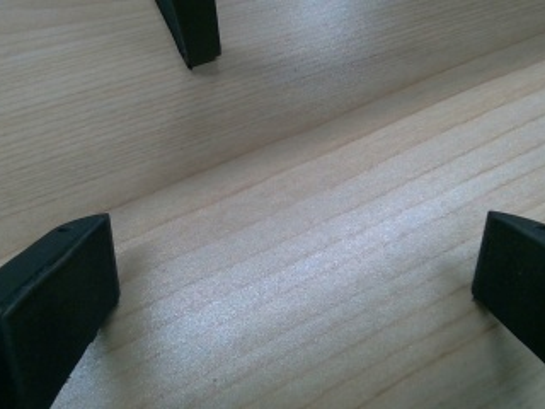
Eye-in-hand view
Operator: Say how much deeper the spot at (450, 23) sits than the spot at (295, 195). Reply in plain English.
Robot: It's 4.0 cm deeper.
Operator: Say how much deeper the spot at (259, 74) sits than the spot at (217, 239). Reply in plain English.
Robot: It's 3.2 cm deeper.
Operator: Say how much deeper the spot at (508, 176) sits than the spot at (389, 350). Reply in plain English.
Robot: It's 2.5 cm deeper.
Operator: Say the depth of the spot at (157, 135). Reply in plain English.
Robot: That's 12.9 cm.
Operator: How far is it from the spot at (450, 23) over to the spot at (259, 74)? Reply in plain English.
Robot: Roughly 8.6 cm in a straight line.
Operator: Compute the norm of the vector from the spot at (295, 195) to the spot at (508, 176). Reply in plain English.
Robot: Roughly 7.1 cm.
